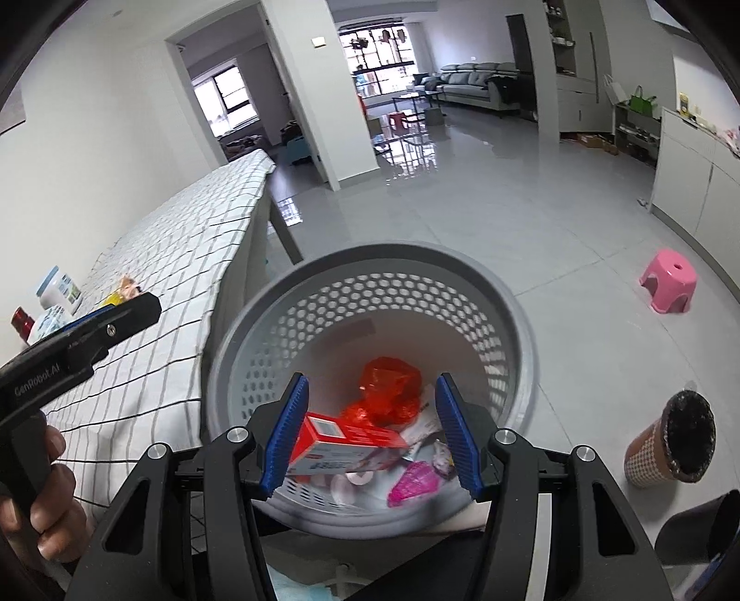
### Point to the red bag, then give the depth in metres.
(388, 384), 0.354 meters

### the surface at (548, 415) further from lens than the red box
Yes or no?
yes

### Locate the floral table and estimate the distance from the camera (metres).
No floral table in view, so I can't say.

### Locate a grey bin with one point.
(370, 277)

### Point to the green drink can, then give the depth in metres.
I can't see the green drink can here.

